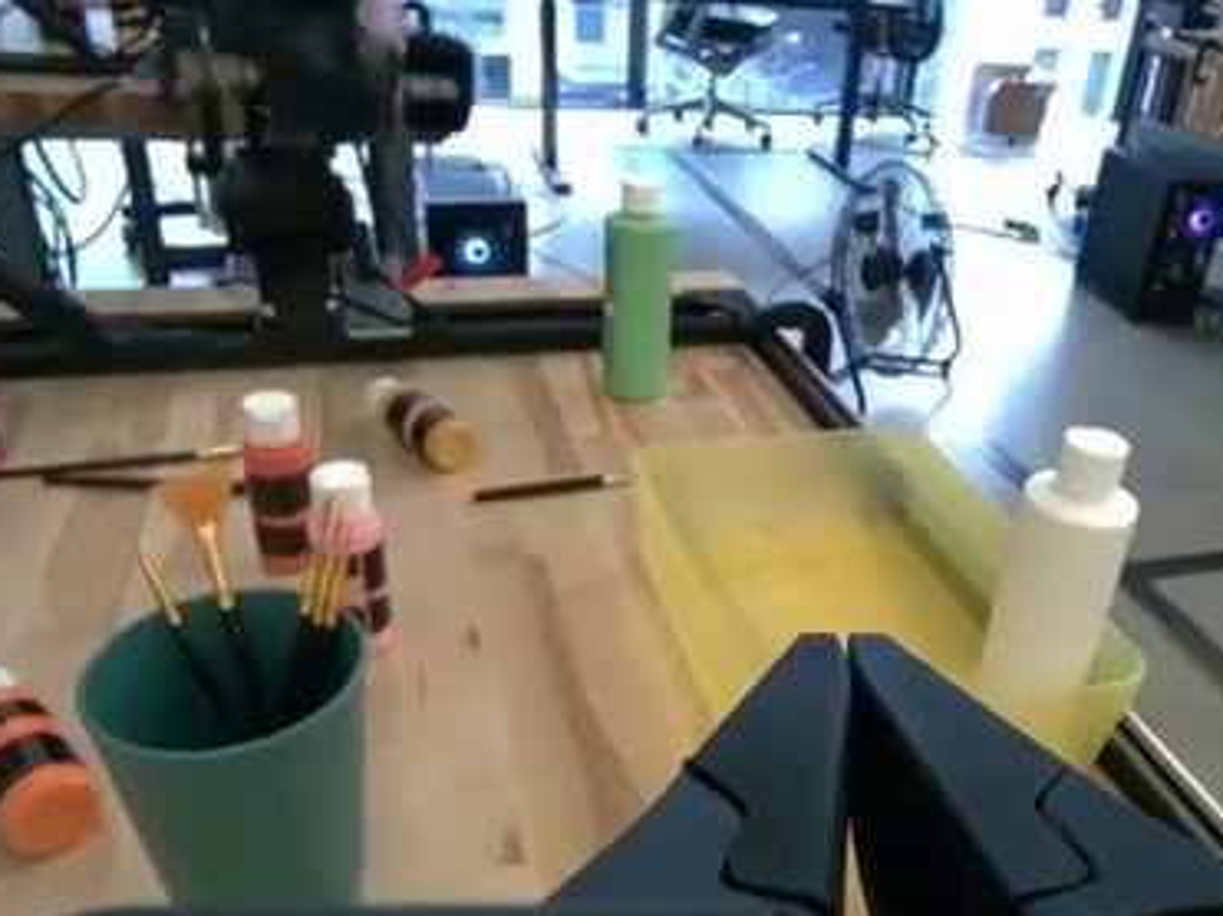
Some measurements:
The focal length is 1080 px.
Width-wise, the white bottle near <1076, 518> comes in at 0.047 m.
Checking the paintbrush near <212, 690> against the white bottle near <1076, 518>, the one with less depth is the paintbrush.
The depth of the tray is 0.678 m.
